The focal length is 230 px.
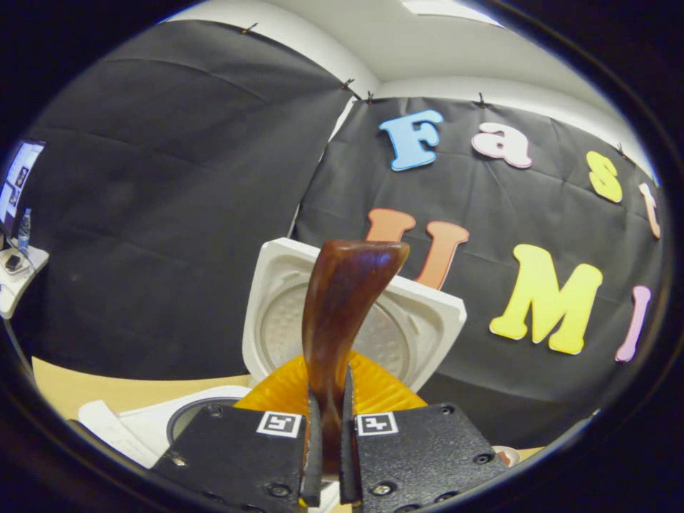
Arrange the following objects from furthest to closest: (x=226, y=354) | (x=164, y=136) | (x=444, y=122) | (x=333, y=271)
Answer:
(x=226, y=354), (x=444, y=122), (x=164, y=136), (x=333, y=271)

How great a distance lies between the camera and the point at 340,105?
0.897 m

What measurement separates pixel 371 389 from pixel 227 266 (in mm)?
783

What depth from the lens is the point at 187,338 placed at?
676 mm

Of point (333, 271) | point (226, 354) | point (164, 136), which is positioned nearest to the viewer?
point (333, 271)

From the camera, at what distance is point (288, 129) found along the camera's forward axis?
0.766 m

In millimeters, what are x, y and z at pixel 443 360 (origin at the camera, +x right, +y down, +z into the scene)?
(289, 323, 530)

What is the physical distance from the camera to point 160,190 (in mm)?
527

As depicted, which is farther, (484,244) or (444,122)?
(444,122)

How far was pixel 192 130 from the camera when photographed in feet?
1.725

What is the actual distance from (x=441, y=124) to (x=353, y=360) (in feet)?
3.160

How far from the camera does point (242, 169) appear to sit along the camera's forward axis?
696 millimetres

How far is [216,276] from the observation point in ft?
2.379

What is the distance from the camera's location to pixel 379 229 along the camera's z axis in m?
0.711

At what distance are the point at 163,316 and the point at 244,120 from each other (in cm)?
86.7

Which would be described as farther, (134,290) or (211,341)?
(211,341)

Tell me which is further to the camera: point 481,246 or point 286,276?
point 481,246

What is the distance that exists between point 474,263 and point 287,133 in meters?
0.850

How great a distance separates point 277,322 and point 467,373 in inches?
21.86

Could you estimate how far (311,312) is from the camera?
0.083 m

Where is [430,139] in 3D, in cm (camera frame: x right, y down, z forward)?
(33.9, -49.6, 70.3)

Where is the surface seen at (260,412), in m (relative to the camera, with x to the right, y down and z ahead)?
(-0.029, 0.066, 0.062)

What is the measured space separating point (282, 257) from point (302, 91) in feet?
3.124
